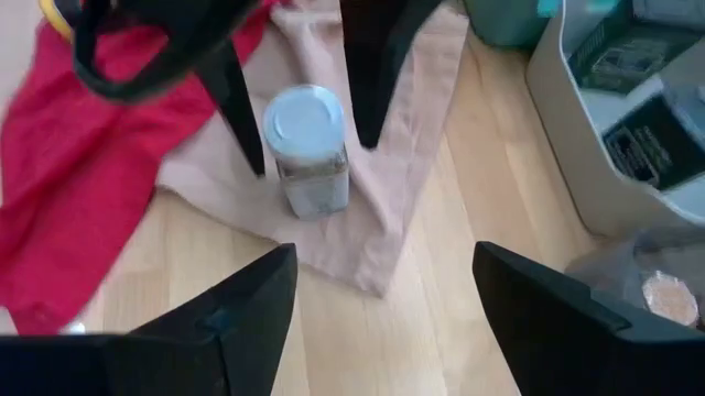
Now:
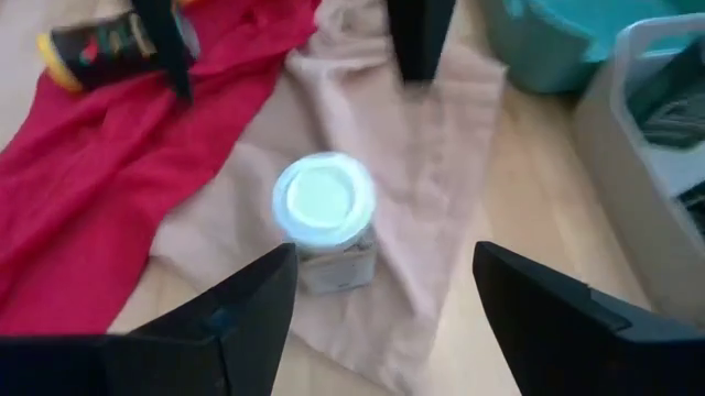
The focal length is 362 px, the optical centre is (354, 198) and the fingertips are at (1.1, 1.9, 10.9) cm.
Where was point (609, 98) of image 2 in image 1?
[556, 48]
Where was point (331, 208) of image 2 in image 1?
[310, 128]
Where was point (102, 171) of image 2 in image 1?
[106, 115]
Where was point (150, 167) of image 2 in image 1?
[150, 112]
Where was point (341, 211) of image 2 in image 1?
[318, 130]
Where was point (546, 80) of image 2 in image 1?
[506, 34]
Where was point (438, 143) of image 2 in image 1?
[409, 89]
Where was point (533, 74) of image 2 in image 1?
[495, 28]
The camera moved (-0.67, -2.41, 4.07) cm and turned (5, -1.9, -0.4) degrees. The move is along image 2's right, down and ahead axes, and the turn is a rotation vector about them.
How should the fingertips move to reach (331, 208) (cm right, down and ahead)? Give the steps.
Match in image 1: (310, 128)
Lens distortion: small
With the camera's turn undone = (310, 128) rotated by (-5, 1.9, 0.4) degrees = (323, 160)
Shift in y = 160 - 208 = -48 px
Pixels from centre = 160 - 198 = -38 px
Depth = (focal length × move down - pixels from centre × move ahead) / shift = (362 × (-2.41) - (-38) × 4.07) / (-48) = (-872.42 - (-154.66)) / (-48) = -717.76 / (-48) = 15.0 cm
Right of the camera = (x - centre x) × depth / focal length = (331 - 354) × 15.0 / 362 = -1.0 cm
Down from the camera = (y - centre y) × depth / focal length = (208 - 198) × 15.0 / 362 = 0.4 cm
Offset = (right, down, depth) - fingertips = (-1.0, 0.4, 15.0) - (1.1, 1.9, 10.9) = (-2.1, -1.5, 4.1) cm
Between the fingers? no
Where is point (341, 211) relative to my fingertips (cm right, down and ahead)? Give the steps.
Match in image 1: (318, 130)
Lens distortion: small
With the camera's turn undone = (318, 130) rotated by (-5, 1.9, 0.4) degrees = (331, 162)
Shift in y = 162 - 211 = -49 px
Pixels from centre = 162 - 198 = -36 px
Depth = (focal length × move down - pixels from centre × move ahead) / shift = (362 × (-2.41) - (-36) × 4.07) / (-49) = (-872.42 - (-146.52)) / (-49) = -725.9 / (-49) = 14.8 cm
Right of the camera = (x - centre x) × depth / focal length = (341 - 354) × 14.8 / 362 = -0.5 cm
Down from the camera = (y - centre y) × depth / focal length = (211 - 198) × 14.8 / 362 = 0.5 cm
Offset = (right, down, depth) - fingertips = (-0.5, 0.5, 14.8) - (1.1, 1.9, 10.9) = (-1.6, -1.4, 3.9) cm
Between the fingers? no
